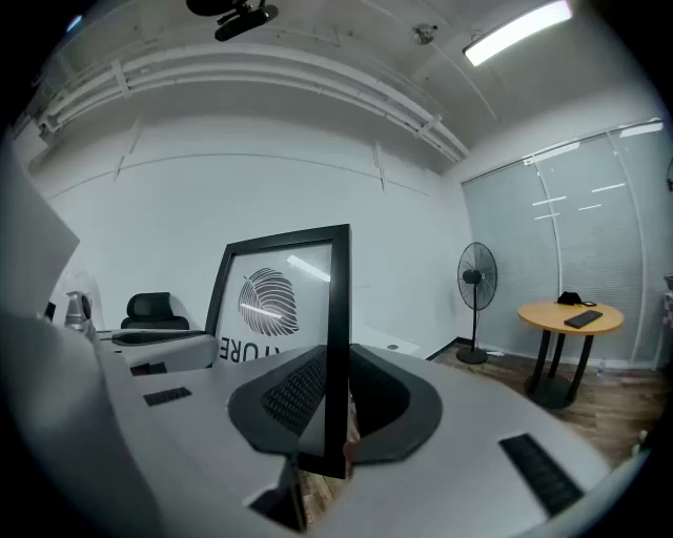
Question: I'd like the distance from the camera to the fan at <474, 281>.
Answer: The estimated depth of the fan at <474, 281> from the camera is 1.56 m.

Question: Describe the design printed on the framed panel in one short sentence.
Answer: It shows a dark leaf shape made of curved stripes, with mirrored lettering below it.

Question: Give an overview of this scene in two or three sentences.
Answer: This is a wide fisheye view of an office-like room with white walls, exposed ceiling pipes and a wood-look floor. A gripper with dark jaws is at a black-framed panel in the foreground, above pale desk surfaces. A black office chair is on the left, while a pedestal fan and a round wooden-topped table stand on the right near glass panels with blinds.

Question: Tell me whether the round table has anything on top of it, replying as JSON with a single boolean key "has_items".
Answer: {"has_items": true}

Question: Measure the straight-line distance from the surface at <357, 131> to the fan at <474, 281>.
Answer: Between the surface at <357, 131> and the fan at <474, 281>, the distance is 2.24 m.

Question: What margin of depth does the surface at <424, 263> have over the surface at <373, 293>?
Answer: In this image, the surface at <424, 263> is behind the surface at <373, 293> by roughly 0.35 m.

